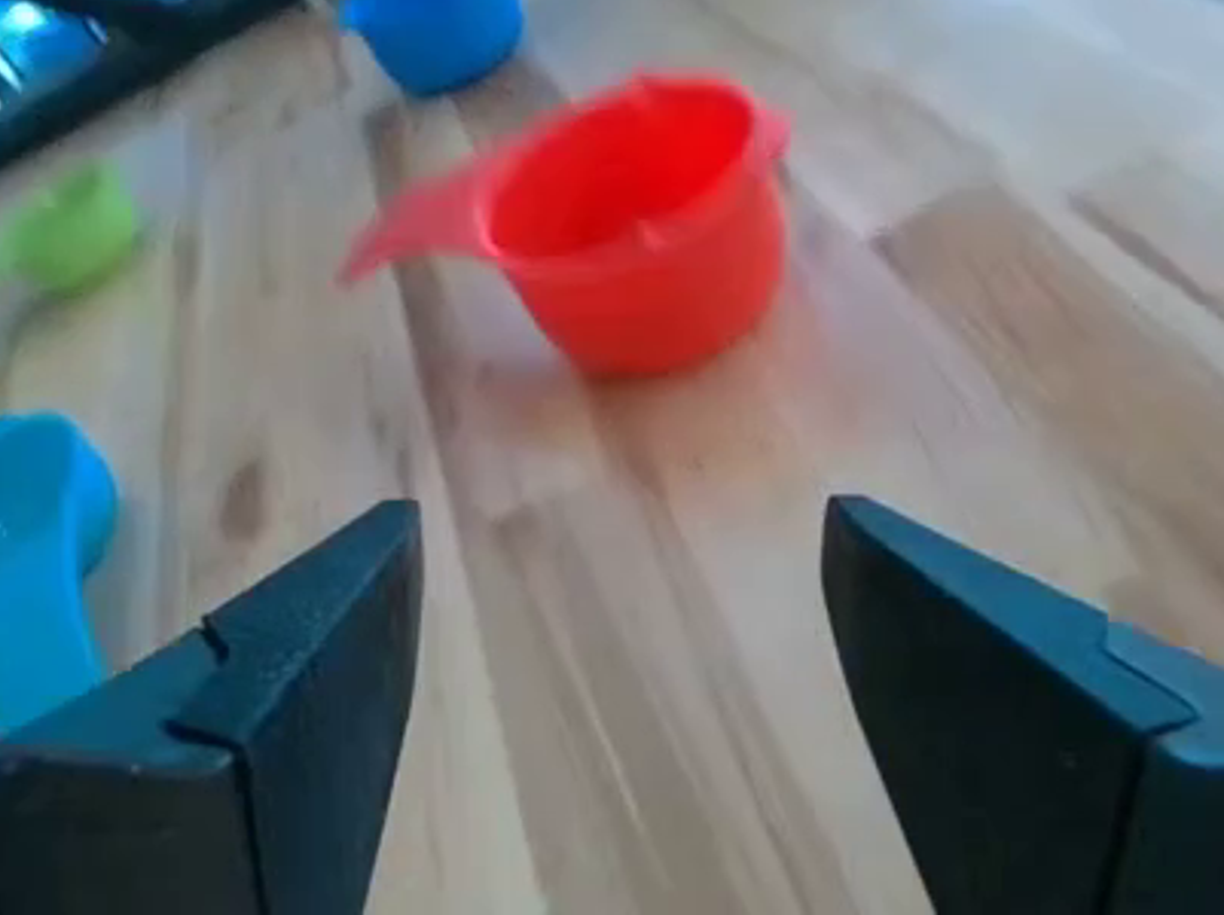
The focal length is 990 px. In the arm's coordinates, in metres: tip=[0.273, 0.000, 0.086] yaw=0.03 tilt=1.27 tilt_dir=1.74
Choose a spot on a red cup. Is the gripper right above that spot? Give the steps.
Red cup: pixel (654, 254)
Spot straight below the gripper: (845, 884)
Offset right in the picture ≈ -0.003 m
Offset up in the picture ≈ 0.122 m
Picture right, in the arm's axes = (cos(yaw), sin(yaw)) = (cos(0.03), sin(0.03)) = (1.000, 0.030)
Picture up, in the arm's axes = (-sin(yaw), cos(yaw)) = (-0.030, 1.000)
Move = offset right * picture right + offset up * picture up = -0.003 * (1.000, 0.030) + 0.122 * (-0.030, 1.000) = (-0.007, 0.122) m
Goal = tip + move = (0.273, 0.000) + (-0.007, 0.122) = (0.266, 0.122) m
Length of the move = sqrt((-0.007)^2 + 0.122^2) = 0.122 m
Lined up (within 0.02 m)? 0.122 >= 0.02, so no
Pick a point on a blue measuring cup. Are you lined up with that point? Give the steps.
Blue measuring cup: pixel (4, 492)
Spot straight below the gripper: (845, 884)
Offset right in the picture ≈ -0.238 m
Offset up in the picture ≈ 0.153 m
Picture right, in the arm's axes = (cos(yaw), sin(yaw)) = (cos(0.03), sin(0.03)) = (1.000, 0.030)
Picture up, in the arm's axes = (-sin(yaw), cos(yaw)) = (-0.030, 1.000)
Move = offset right * picture right + offset up * picture up = -0.238 * (1.000, 0.030) + 0.153 * (-0.030, 1.000) = (-0.243, 0.146) m
Goal = tip + move = (0.273, 0.000) + (-0.243, 0.146) = (0.030, 0.146) m
Length of the move = sqrt((-0.243)^2 + 0.146^2) = 0.283 m
Lined up (within 0.02 m)? 0.283 >= 0.02, so no
